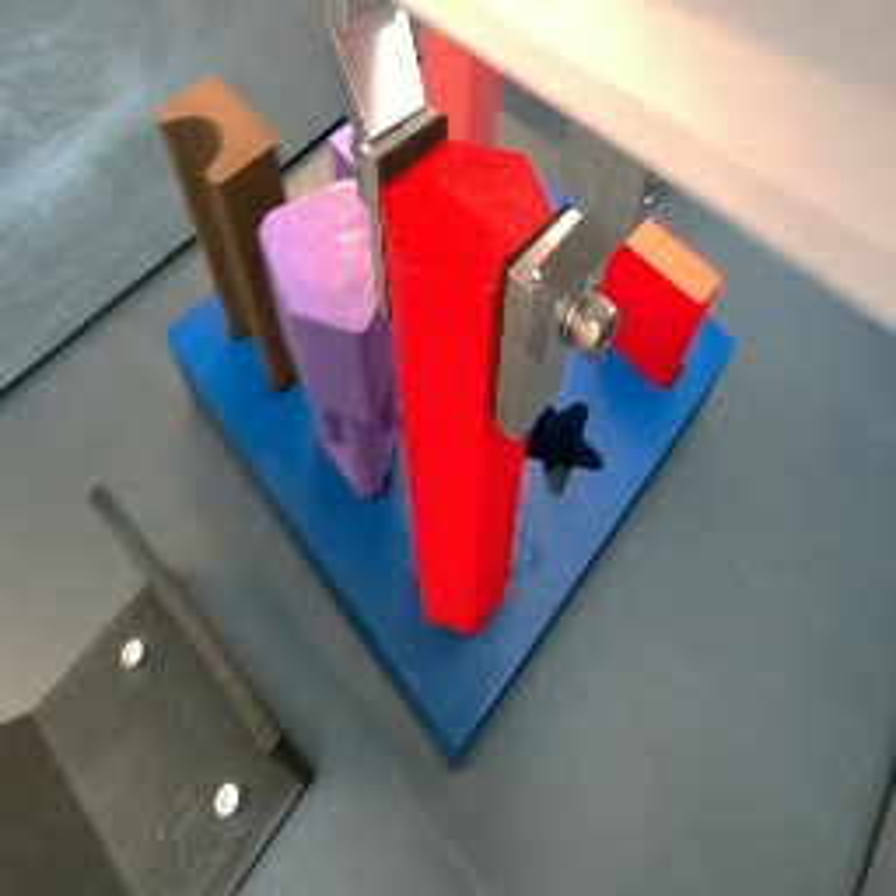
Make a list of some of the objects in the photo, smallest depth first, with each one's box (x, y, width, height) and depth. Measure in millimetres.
purple block: [259, 178, 140, 319], 187 mm
brown wooden block: [158, 77, 136, 315], 207 mm
blue shape sorter board: [168, 298, 564, 465], 229 mm
black metal bracket: [0, 490, 312, 406], 255 mm
red rectangular block: [602, 220, 119, 168], 260 mm
purple block: [329, 126, 28, 52], 289 mm
red rectangular block: [424, 28, 76, 119], 293 mm

